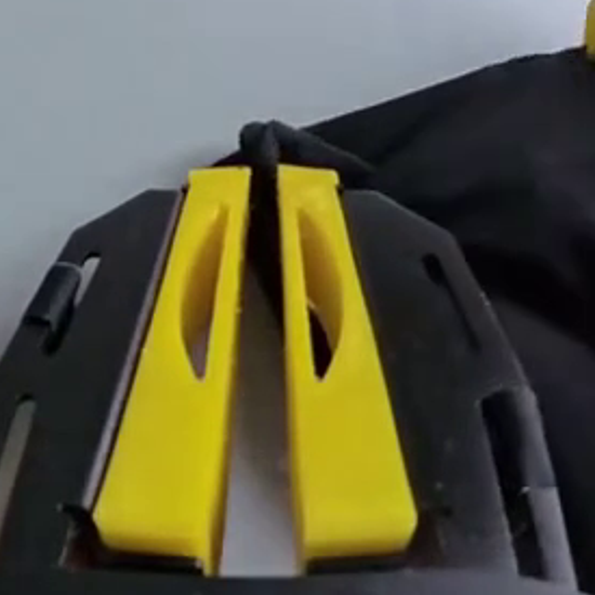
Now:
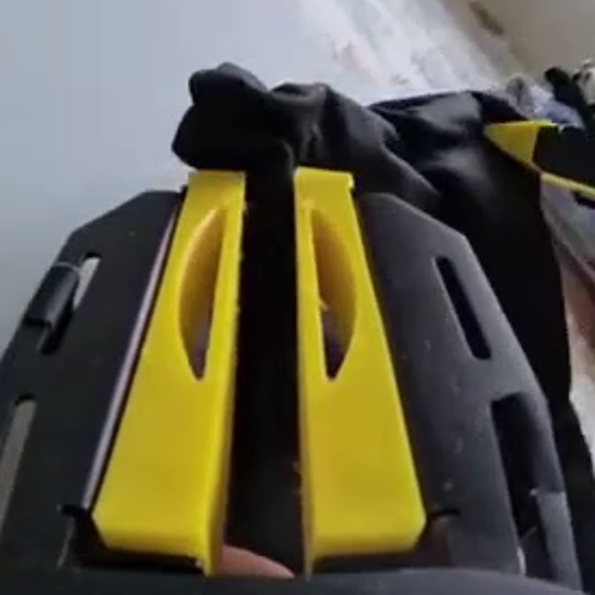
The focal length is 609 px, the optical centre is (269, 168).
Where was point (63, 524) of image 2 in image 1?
on the gripper
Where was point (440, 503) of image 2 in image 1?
on the gripper
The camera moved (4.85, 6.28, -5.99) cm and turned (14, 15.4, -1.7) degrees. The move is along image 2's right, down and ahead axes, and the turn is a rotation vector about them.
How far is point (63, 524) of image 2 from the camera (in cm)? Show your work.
Same point in image 1: it moves with the camera, so can't triangulate
Depth by eye ≈ 6.0 cm
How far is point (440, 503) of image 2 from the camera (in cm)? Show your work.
Same point in image 1: it moves with the camera, so can't triangulate
Depth by eye ≈ 6.3 cm
